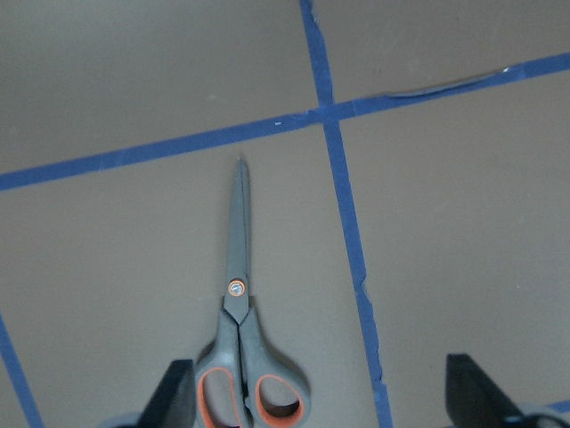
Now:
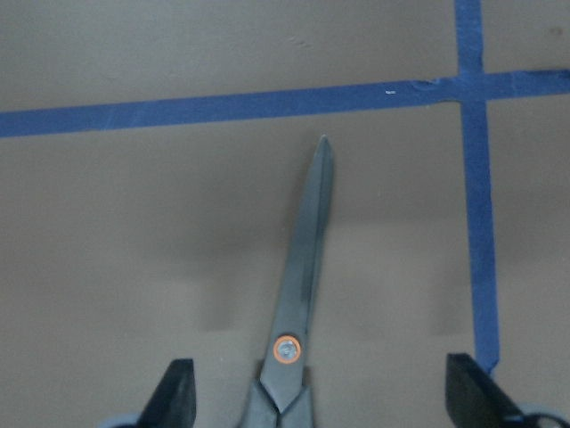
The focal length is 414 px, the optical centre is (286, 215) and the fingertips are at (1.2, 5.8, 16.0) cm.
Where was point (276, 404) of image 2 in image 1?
[235, 319]
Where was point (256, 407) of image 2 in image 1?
[223, 323]
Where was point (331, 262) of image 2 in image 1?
[256, 233]
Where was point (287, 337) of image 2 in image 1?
[235, 281]
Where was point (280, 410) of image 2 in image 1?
[238, 322]
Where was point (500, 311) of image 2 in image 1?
[363, 247]
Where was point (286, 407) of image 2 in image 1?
[241, 320]
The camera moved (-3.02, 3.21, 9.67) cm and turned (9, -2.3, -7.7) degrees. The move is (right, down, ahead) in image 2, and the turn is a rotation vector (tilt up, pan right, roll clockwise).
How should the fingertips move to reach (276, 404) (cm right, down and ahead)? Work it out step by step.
In image 1: (235, 319)
Lens distortion: small
Corrected for the turn = (235, 319) rotated by (-9, 2.3, 7.7) degrees = (231, 383)
Disparity in x = 231 - 276 = -45 px
Pixels from centre = 231 - 286 = -55 px
Depth = (focal length * move right - pixels from centre * move ahead) / disparity = (414 * (-3.02) - (-55) * 9.67) / (-45) = (-1250.28 - (-531.85)) / (-45) = -718.43 / (-45) = 16.0 cm
Right of the camera = (x - centre x) * depth / focal length = (276 - 286) * 16.0 / 414 = -0.4 cm
Down from the camera = (y - centre y) * depth / focal length = (404 - 215) * 16.0 / 414 = 7.3 cm
From the fingertips = (right, down, depth) - fingertips = (-0.4, 7.3, 16.0) - (1.2, 5.8, 16.0) = (-1.6, 1.5, 0.0) cm
If I closed now, would that point be between the fingertips? maybe
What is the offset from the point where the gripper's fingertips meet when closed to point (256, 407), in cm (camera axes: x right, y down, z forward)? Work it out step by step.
In image 1: (223, 323)
Lens distortion: small
Corrected for the turn = (223, 323) rotated by (-9, 2.3, 7.7) degrees = (218, 386)
Disparity in x = 218 - 256 = -38 px
Pixels from centre = 218 - 286 = -68 px
Depth = (focal length * move right - pixels from centre * move ahead) / disparity = (414 * (-3.02) - (-68) * 9.67) / (-38) = (-1250.28 - (-657.56)) / (-38) = -592.72 / (-38) = 15.6 cm
Right of the camera = (x - centre x) * depth / focal length = (256 - 286) * 15.6 / 414 = -1.1 cm
Down from the camera = (y - centre y) * depth / focal length = (407 - 215) * 15.6 / 414 = 7.2 cm
From the fingertips = (right, down, depth) - fingertips = (-1.1, 7.2, 15.6) - (1.2, 5.8, 16.0) = (-2.3, 1.4, -0.4) cm
If I closed now, would that point be between the fingertips? maybe
